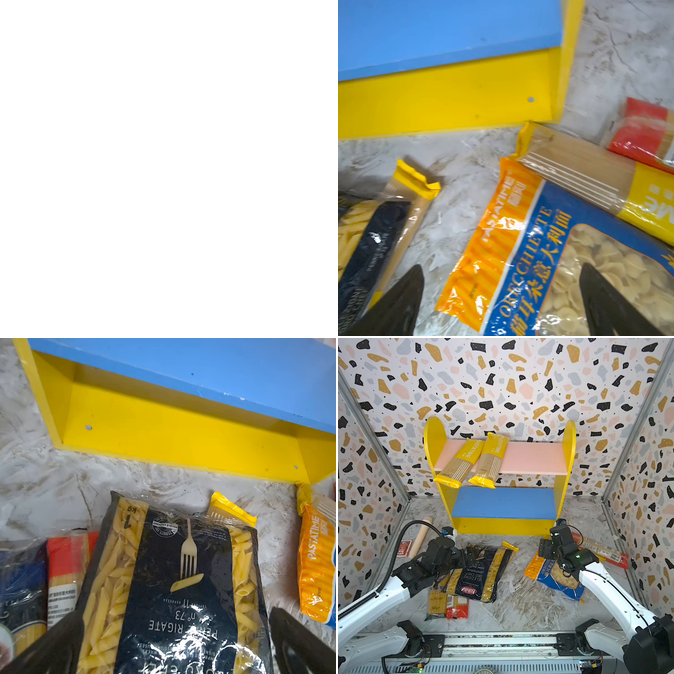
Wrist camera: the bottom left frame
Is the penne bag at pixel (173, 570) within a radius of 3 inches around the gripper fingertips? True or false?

False.

